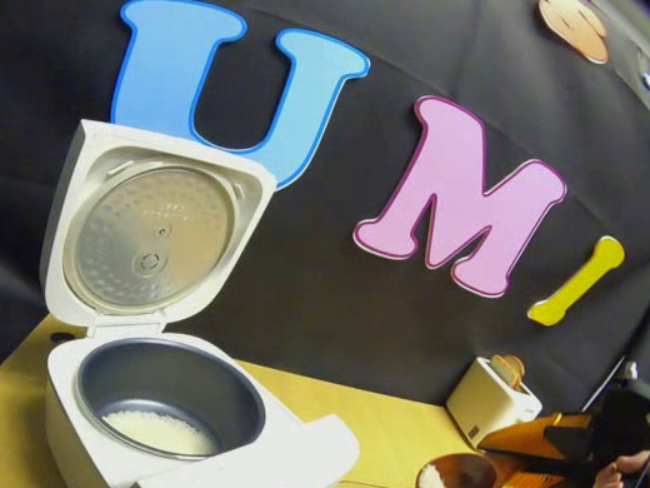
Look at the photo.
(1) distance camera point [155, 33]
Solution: 42.6 cm
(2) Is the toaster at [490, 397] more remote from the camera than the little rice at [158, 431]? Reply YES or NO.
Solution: YES
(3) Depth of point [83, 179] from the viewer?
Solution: 29.2 cm
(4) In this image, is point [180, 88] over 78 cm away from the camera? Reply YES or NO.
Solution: NO
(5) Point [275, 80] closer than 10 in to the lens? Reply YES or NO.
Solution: NO
